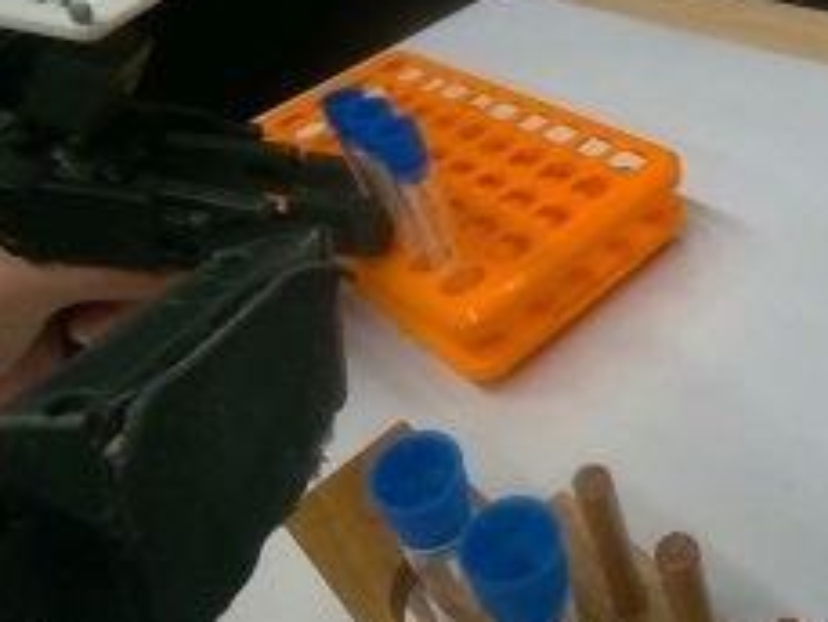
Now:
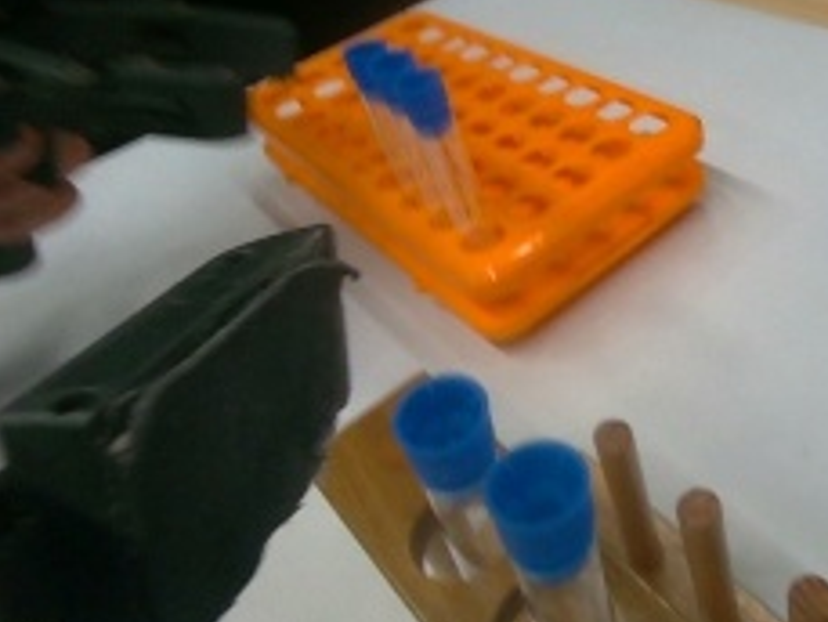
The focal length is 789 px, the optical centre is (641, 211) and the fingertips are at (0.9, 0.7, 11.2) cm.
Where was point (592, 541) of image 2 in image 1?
[567, 596]
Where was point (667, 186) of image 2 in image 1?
[647, 221]
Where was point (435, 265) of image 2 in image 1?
[417, 308]
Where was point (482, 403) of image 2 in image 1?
[457, 458]
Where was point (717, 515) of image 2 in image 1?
[696, 560]
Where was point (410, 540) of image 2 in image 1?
[389, 594]
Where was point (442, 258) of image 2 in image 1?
[424, 301]
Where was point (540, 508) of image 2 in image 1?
[514, 566]
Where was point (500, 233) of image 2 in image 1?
[481, 274]
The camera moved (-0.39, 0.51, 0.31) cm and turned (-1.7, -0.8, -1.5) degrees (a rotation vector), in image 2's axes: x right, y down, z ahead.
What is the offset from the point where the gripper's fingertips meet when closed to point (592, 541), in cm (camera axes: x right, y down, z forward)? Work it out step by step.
Match in image 1: (567, 596)
Lens distortion: small
Corrected for the turn = (567, 596) rotated by (1.7, 0.8, 1.5) degrees = (569, 565)
Disparity in y = 565 - 541 = 24 px
Pixels from centre = 565 - 211 = 354 px
Depth = (focal length * move down - pixels from centre * move ahead) / disparity = (789 * 0.51 - 354 * 0.31) / 24 = (402.39 - 109.74) / 24 = 292.65 / 24 = 12.2 cm
Right of the camera = (x - centre x) * depth / focal length = (592 - 641) * 12.2 / 789 = -0.8 cm
Down from the camera = (y - centre y) * depth / focal length = (541 - 211) * 12.2 / 789 = 5.1 cm
Offset = (right, down, depth) - fingertips = (-0.8, 5.1, 12.2) - (0.9, 0.7, 11.2) = (-1.7, 4.4, 1.0) cm
Between the fingers? no
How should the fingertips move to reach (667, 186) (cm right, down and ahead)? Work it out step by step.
Match in image 1: (647, 221)
Lens distortion: small
Corrected for the turn = (647, 221) rotated by (1.7, 0.8, 1.5) degrees = (658, 198)
Disparity in y = 198 - 186 = 12 px
Pixels from centre = 198 - 211 = -13 px
Depth = (focal length * move down - pixels from centre * move ahead) / disparity = (789 * 0.51 - (-13) * 0.31) / 12 = (402.39 - (-4.03)) / 12 = 406.42 / 12 = 33.9 cm
Right of the camera = (x - centre x) * depth / focal length = (667 - 641) * 33.9 / 789 = 1.1 cm
Down from the camera = (y - centre y) * depth / focal length = (186 - 211) * 33.9 / 789 = -1.1 cm
Offset = (right, down, depth) - fingertips = (1.1, -1.1, 33.9) - (0.9, 0.7, 11.2) = (0.2, -1.8, 22.7) cm
Between the fingers? no
